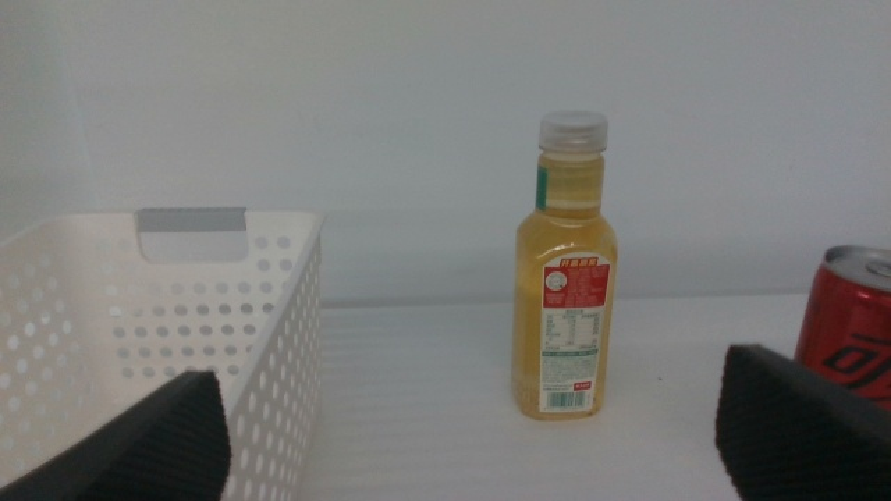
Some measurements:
Judging by the photo, are the gripper fingertips left of the juice bottle at (x=567, y=251) or right of it?
Answer: left
If the goal is clearance from the can at (x=842, y=348), is the correct sideways move for the gripper right or left?
Answer: left
Where is the juice bottle at (x=567, y=251) vertically in the frame compared to the can at (x=842, y=348), up or down?
Answer: up
